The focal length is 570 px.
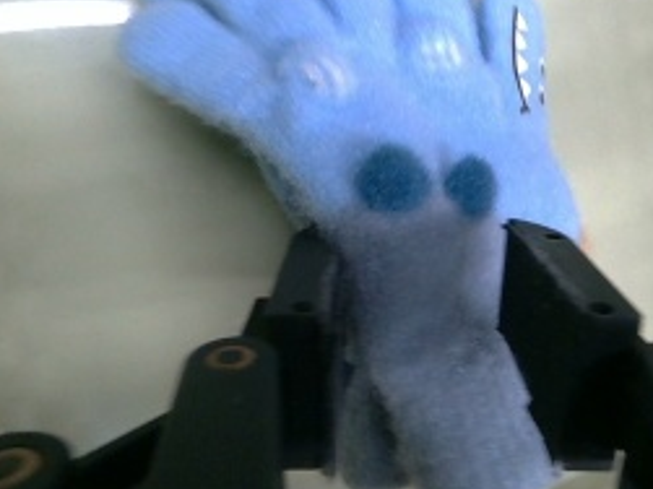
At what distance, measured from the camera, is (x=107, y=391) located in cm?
12.6

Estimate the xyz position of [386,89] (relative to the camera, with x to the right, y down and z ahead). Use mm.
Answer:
(10, -26, 95)

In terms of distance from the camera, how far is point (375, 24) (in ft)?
0.37

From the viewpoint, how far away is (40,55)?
0.387ft

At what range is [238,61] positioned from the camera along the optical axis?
10.7cm

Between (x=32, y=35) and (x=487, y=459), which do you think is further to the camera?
(x=32, y=35)

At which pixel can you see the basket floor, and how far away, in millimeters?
(22,243), 119 millimeters

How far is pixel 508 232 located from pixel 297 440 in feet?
0.15

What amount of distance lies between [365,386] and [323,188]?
3.3 cm

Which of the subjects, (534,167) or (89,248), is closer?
(534,167)

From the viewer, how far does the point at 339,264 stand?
8.9cm

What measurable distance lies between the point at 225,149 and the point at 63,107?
3.3 cm

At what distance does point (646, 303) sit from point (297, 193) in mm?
123

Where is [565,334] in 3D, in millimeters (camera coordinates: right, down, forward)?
(31, 12, 71)

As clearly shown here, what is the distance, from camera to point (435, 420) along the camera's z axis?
8.7cm

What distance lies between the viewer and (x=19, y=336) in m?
0.12

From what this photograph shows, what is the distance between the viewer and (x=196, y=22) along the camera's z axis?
0.360 feet

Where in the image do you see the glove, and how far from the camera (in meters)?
(399,141), 0.089 meters

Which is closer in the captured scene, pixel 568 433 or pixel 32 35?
pixel 568 433
